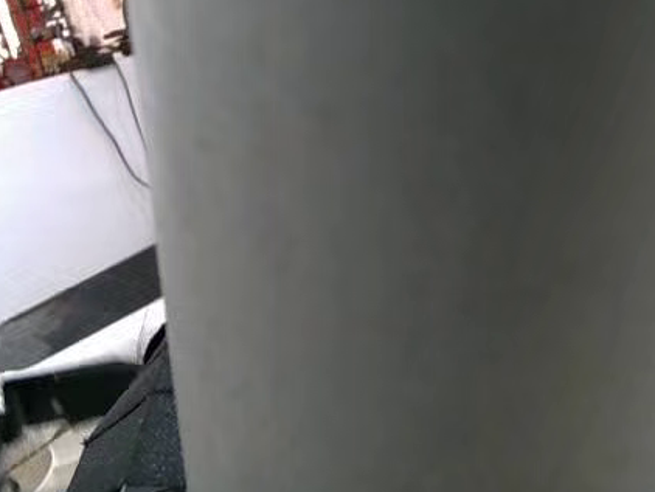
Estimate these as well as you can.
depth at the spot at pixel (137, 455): 6.5 cm
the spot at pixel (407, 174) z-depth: 4.5 cm
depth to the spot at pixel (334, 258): 4.8 cm
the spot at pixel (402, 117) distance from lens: 4.3 cm
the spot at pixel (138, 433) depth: 6.7 cm
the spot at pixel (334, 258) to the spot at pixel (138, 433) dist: 3.5 cm
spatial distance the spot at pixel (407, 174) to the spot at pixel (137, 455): 4.2 cm
